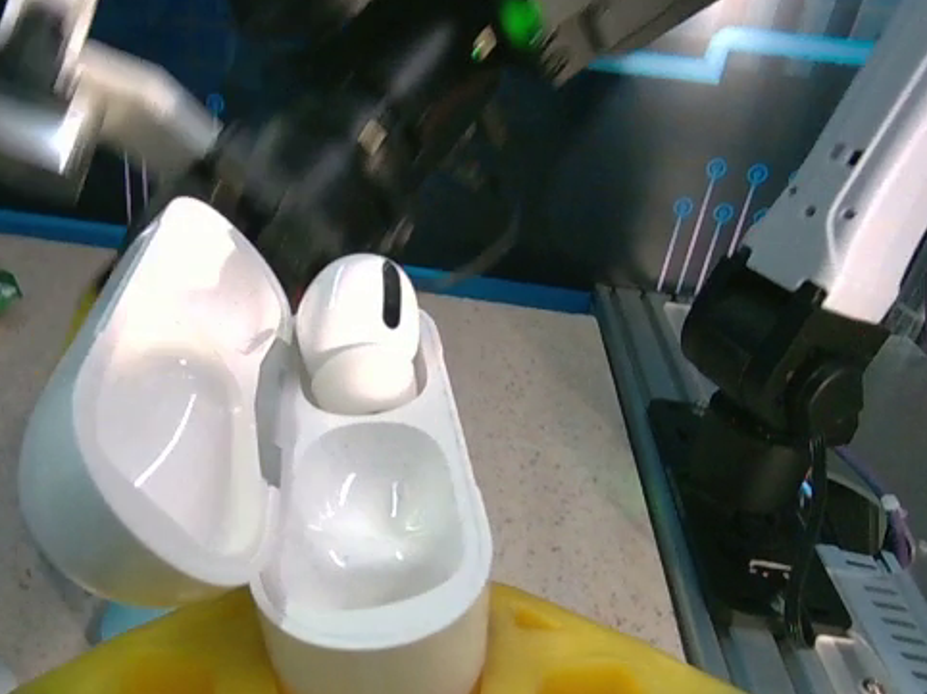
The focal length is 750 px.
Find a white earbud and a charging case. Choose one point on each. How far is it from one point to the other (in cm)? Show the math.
White earbud: pixel (358, 316), depth: about 8.2 cm
Charging case: pixel (187, 475), depth: about 6.0 cm
Gap across the image: about 1.9 cm
Depth gap = 8.2 - 6.0 = 2.2 cm
Straight-line distance = sqrt(gap across the image^2 + depth gap^2) = sqrt(1.9^2 + 2.2^2) = 2.9 cm
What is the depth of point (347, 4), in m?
0.224
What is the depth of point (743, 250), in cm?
39.5
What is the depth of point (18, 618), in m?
0.344
